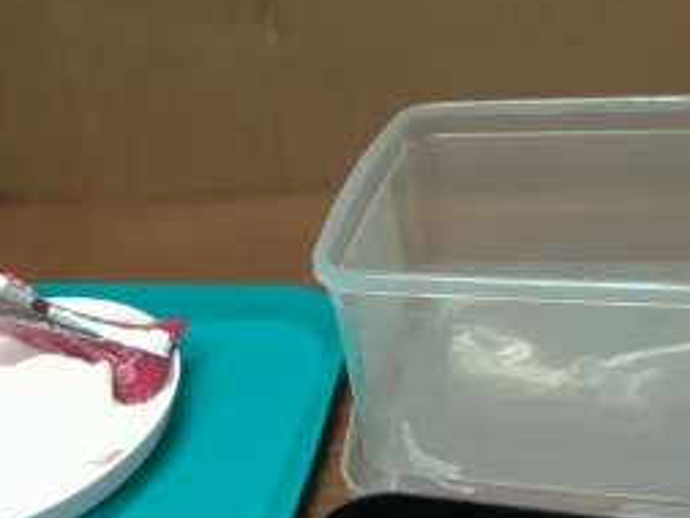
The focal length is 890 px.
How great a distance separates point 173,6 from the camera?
59.8 cm

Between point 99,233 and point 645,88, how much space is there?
38.2 centimetres

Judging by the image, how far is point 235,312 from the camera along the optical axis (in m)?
0.486

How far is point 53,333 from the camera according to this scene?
0.437m

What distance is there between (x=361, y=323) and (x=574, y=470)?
99 mm

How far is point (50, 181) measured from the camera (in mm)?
680

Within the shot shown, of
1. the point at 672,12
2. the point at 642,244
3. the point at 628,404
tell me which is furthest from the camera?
the point at 672,12

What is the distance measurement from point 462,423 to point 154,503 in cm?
13.3

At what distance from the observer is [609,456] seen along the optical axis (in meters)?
0.323

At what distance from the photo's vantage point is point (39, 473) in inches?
15.02

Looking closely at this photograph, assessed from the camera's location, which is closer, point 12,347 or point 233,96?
point 12,347

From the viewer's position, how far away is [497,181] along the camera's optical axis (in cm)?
45.7

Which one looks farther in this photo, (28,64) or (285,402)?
(28,64)

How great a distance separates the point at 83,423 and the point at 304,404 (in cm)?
10.4

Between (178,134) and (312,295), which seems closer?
(312,295)

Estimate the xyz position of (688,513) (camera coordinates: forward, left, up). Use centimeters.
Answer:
(32.5, -12.5, -9.3)

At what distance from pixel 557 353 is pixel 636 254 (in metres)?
0.187

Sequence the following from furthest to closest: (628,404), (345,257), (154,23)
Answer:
1. (154,23)
2. (345,257)
3. (628,404)

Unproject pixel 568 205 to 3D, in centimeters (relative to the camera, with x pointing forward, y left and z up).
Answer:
(45.7, -11.4, 2.7)

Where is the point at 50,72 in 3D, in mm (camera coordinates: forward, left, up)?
(633, 213, 135)

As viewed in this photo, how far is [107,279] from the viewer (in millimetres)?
556

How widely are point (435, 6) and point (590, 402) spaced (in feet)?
1.117

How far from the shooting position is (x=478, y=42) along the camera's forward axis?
22.90 inches
